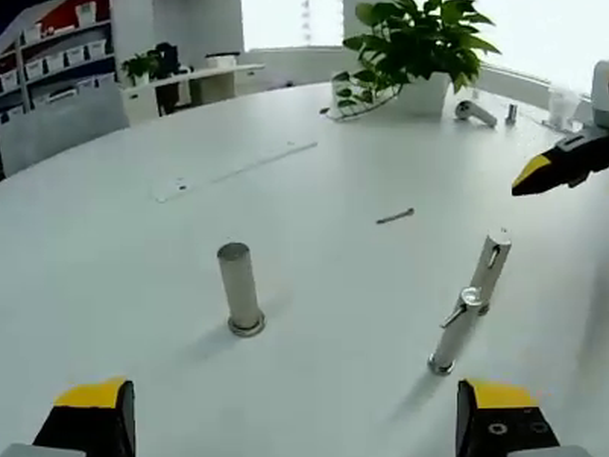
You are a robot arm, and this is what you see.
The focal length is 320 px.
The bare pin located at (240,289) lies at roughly 7.5in from the camera.
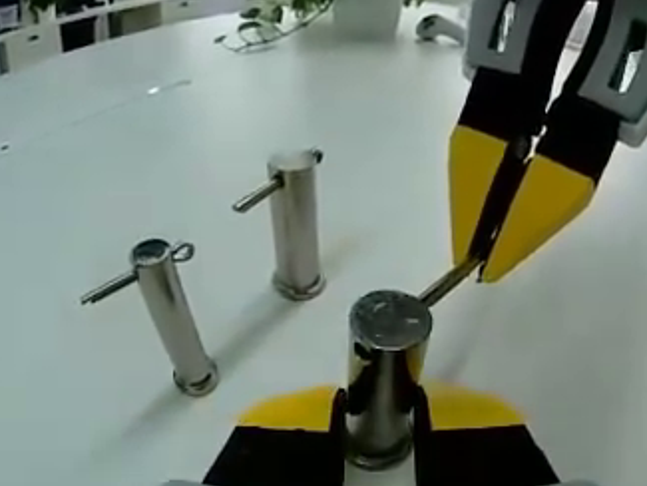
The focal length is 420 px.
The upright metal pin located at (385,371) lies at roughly 3.7in from the camera.
